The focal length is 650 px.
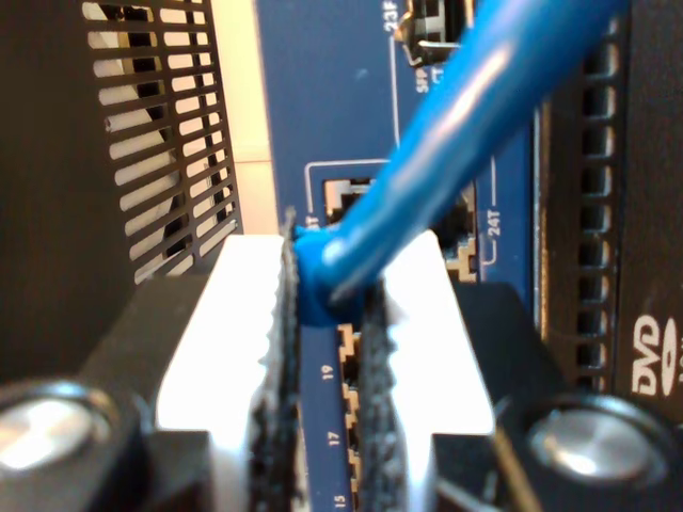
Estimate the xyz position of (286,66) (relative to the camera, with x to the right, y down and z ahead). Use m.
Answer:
(-0.011, -0.032, 0.113)

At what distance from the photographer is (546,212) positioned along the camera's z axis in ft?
0.337

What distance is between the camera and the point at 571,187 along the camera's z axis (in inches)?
3.92

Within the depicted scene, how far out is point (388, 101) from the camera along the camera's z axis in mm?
112

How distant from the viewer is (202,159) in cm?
48.8

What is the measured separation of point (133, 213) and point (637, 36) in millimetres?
336

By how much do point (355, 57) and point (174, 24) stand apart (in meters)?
0.362

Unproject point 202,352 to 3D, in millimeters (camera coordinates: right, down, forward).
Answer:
(-17, 12, 76)

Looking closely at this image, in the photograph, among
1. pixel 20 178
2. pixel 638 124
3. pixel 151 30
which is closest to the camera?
pixel 638 124

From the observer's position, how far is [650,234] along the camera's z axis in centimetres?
9.9

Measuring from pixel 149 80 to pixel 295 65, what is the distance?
0.312 m

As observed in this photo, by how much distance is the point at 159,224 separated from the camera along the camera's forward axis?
1.366 feet

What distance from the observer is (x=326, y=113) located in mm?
115

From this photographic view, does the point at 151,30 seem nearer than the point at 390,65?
No

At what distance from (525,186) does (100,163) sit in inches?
11.35

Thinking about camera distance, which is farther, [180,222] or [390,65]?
[180,222]

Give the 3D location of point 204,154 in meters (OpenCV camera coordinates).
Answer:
(-0.110, -0.075, 0.493)

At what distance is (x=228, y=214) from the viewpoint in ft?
1.806

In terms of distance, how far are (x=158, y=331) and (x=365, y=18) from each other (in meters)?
0.062

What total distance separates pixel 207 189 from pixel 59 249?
19.2 cm

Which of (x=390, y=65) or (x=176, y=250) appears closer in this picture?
(x=390, y=65)

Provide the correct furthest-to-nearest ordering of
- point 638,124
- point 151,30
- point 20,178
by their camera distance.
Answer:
point 151,30 > point 20,178 > point 638,124

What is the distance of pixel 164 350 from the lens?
0.076 meters
